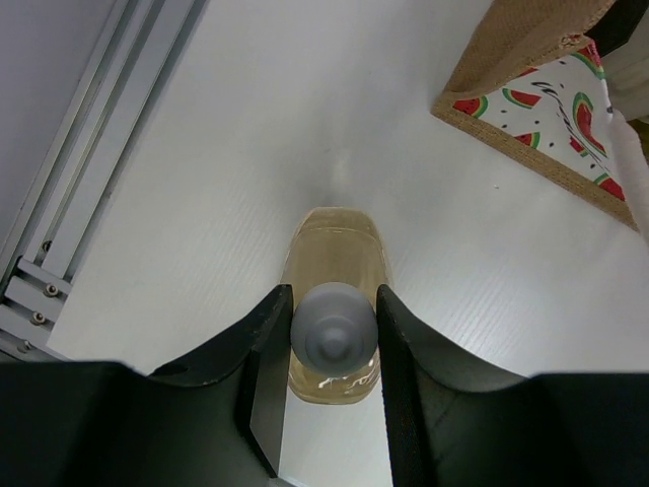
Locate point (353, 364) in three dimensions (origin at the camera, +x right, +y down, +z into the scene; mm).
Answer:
(8, 40, 130)

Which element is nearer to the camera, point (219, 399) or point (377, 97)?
point (219, 399)

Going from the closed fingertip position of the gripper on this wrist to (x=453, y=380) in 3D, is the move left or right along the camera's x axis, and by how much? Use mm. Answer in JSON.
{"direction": "right", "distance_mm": 19}

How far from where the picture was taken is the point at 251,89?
0.314m

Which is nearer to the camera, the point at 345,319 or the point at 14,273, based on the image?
the point at 345,319

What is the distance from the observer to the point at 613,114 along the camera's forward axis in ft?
0.550

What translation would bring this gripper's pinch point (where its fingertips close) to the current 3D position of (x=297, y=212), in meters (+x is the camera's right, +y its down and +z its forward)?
(-0.027, -0.045, 0.174)

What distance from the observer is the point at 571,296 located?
0.322 m

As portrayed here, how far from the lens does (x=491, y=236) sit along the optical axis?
31.9 cm

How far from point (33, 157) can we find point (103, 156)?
7.0cm

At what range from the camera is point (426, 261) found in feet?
1.061

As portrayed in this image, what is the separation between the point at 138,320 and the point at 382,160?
246mm

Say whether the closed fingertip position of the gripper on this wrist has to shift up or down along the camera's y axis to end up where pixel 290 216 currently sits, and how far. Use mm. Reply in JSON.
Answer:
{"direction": "up", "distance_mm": 42}

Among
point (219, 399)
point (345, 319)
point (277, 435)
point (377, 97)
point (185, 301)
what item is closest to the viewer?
point (219, 399)

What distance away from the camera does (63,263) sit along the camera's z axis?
0.347 meters

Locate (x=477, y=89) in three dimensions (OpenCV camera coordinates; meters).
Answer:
(0.088, -0.093, 0.236)

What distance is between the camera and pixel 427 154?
314mm

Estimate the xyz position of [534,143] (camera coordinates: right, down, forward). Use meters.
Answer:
(0.156, -0.077, 0.299)

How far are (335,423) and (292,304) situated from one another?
24.3 cm

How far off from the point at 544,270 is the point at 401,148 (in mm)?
153

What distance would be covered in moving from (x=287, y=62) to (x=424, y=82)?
109mm

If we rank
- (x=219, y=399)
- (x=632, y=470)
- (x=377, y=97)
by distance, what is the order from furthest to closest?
(x=377, y=97) → (x=219, y=399) → (x=632, y=470)

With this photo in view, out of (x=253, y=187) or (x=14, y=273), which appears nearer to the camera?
(x=253, y=187)

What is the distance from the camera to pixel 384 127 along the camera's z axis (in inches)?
12.33

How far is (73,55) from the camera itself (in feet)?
1.081

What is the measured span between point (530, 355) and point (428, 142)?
0.196 m

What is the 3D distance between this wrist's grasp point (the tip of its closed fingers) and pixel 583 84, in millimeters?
150
